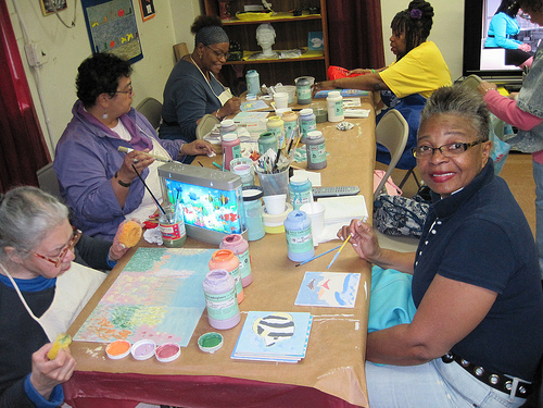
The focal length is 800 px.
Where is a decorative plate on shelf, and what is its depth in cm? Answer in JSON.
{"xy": [253, 15], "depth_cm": 413.6}
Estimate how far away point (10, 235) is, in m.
1.750
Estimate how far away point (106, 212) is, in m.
2.344
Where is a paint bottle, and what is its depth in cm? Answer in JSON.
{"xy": [221, 299], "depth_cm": 168.1}
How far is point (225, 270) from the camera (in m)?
1.697
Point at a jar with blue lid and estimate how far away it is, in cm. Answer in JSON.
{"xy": [253, 212], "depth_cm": 201.5}
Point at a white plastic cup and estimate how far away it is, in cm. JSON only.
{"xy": [315, 219], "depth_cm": 199.6}
